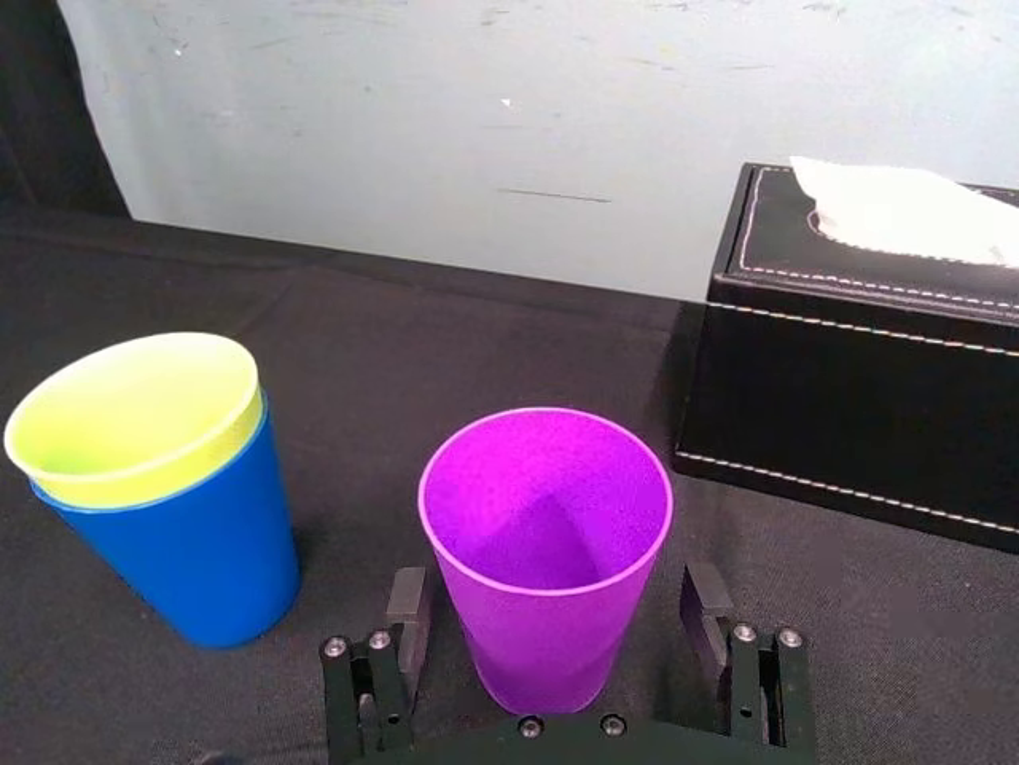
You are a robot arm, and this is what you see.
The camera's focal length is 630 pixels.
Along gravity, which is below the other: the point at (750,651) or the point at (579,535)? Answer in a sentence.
Of the point at (750,651) and the point at (579,535), the point at (579,535) is lower.
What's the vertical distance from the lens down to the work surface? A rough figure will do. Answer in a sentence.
The camera is 20 centimetres above the work surface.
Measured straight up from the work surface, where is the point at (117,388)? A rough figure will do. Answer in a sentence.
Relative to the work surface, the height of the point at (117,388) is 8 centimetres.
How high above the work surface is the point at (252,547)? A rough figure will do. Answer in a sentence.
The point at (252,547) is 5 centimetres above the work surface.
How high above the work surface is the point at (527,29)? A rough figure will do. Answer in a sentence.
Measured up from the work surface, the point at (527,29) is at 11 centimetres.
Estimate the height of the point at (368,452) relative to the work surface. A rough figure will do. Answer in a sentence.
Measured up from the work surface, the point at (368,452) is at 0 centimetres.
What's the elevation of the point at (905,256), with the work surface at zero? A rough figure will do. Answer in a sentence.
Measured up from the work surface, the point at (905,256) is at 10 centimetres.
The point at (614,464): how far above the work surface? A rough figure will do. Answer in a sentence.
Measured up from the work surface, the point at (614,464) is at 7 centimetres.
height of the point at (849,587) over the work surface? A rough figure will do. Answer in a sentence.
The point at (849,587) is 0 centimetres above the work surface.
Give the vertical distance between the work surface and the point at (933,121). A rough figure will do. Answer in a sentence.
Relative to the work surface, the height of the point at (933,121) is 5 centimetres.
